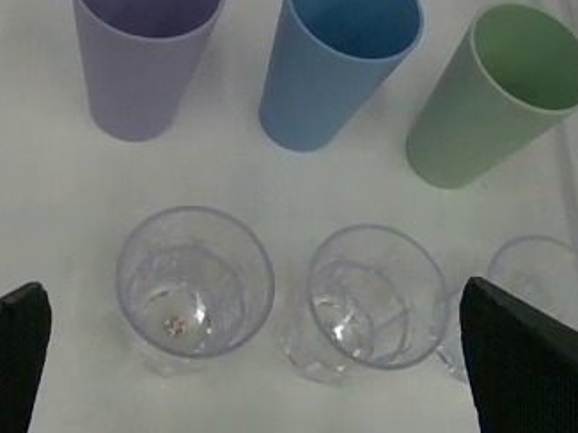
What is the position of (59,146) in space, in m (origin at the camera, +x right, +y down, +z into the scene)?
(-0.156, -0.048, 0.464)

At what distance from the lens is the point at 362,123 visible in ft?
1.774

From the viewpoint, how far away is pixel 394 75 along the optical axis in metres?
0.569

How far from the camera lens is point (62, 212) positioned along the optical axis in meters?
0.446

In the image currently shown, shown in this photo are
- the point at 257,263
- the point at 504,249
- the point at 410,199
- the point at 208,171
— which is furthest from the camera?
the point at 410,199

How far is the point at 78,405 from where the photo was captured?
1.310 feet

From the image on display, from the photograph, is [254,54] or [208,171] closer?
[208,171]

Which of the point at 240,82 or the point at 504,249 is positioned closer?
the point at 504,249

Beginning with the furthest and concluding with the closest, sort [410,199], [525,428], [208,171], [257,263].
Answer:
[410,199] > [208,171] > [257,263] > [525,428]

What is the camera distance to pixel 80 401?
400mm

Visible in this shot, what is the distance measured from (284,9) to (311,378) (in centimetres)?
22.9

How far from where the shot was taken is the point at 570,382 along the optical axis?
0.320 ft

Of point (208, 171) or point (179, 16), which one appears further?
point (208, 171)

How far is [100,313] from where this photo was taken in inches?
16.71

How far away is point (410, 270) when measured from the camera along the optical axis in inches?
16.23

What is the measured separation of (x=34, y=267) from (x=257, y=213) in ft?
0.499

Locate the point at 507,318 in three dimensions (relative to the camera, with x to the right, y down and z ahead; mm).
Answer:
(38, 18, 122)

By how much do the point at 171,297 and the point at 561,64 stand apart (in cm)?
29.9

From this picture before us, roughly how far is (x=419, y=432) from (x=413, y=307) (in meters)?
0.088

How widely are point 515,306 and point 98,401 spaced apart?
13.00 inches

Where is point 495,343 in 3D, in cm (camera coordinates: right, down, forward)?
(3.7, 2.3, 12.7)

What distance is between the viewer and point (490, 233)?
1.738 feet

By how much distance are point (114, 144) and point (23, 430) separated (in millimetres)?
363
